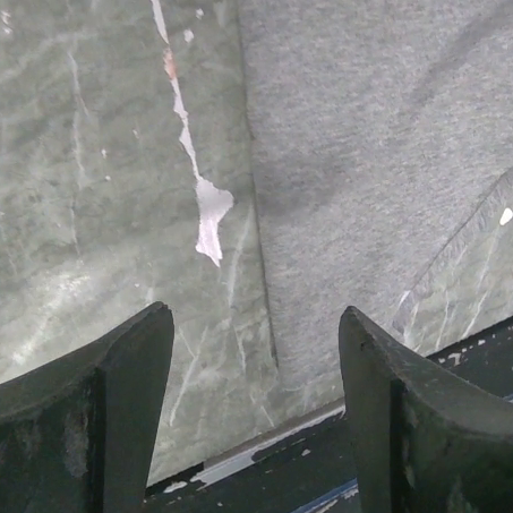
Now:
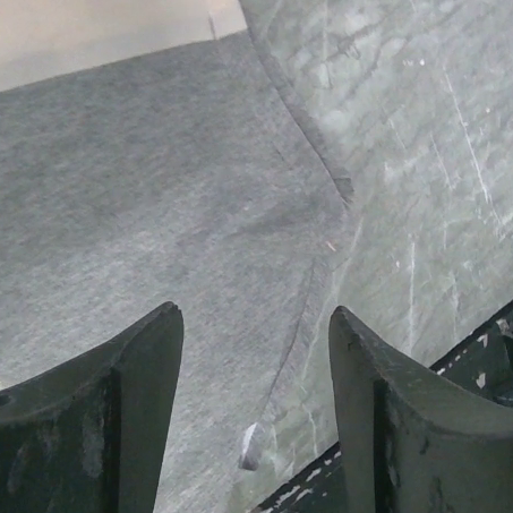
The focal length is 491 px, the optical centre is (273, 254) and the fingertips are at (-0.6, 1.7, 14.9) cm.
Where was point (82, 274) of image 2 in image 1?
[350, 65]
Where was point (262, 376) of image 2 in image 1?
[437, 238]
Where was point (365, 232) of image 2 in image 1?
out of view
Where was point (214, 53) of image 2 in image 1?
out of view
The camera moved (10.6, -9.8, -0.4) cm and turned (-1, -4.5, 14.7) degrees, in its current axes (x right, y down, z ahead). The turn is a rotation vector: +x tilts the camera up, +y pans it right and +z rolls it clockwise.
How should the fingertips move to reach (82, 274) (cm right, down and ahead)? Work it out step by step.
Same point in image 1: (350, 65)
Lens distortion: small
Without the rotation = (350, 65) rotated by (1, 4.5, -14.7) degrees = (337, 34)
Parallax in x = 337 − 82 = 255 px
Pixels from centre = 337 − 273 = 64 px
Depth = (focal length × move right − pixels from centre × move ahead) ÷ parallax = (491 × 10.6 − 64 × (-0.4)) ÷ 255 = (5204.6 − (-25.6)) ÷ 255 = 5230.2 ÷ 255 = 20.5 cm
Right of the camera = (x − centre x) × depth ÷ focal length = (82 − 273) × 20.5 ÷ 491 = -8.0 cm
Down from the camera = (y − centre y) × depth ÷ focal length = (274 − 254) × 20.5 ÷ 491 = 0.8 cm
Offset = (right, down, depth) − fingertips = (-8.0, 0.8, 20.5) − (-0.6, 1.7, 14.9) = (-7.4, -0.9, 5.6) cm
If I closed now, would that point be between the fingertips? no
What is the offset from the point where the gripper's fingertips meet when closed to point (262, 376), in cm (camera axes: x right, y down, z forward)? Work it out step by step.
Same point in image 1: (437, 238)
Lens distortion: small
Without the rotation = (437, 238) rotated by (1, 4.5, -14.7) degrees = (470, 181)
Parallax in x = 470 − 262 = 208 px
Pixels from centre = 470 − 273 = 197 px
Depth = (focal length × move right − pixels from centre × move ahead) ÷ parallax = (491 × 10.6 − 197 × (-0.4)) ÷ 208 = (5204.6 − (-78.8)) ÷ 208 = 5283.4 ÷ 208 = 25.4 cm
Right of the camera = (x − centre x) × depth ÷ focal length = (262 − 273) × 25.4 ÷ 491 = -0.6 cm
Down from the camera = (y − centre y) × depth ÷ focal length = (376 − 254) × 25.4 ÷ 491 = 6.3 cm
Offset = (right, down, depth) − fingertips = (-0.6, 6.3, 25.4) − (-0.6, 1.7, 14.9) = (0.0, 4.6, 10.5) cm
If I closed now, would that point be between the fingertips? no
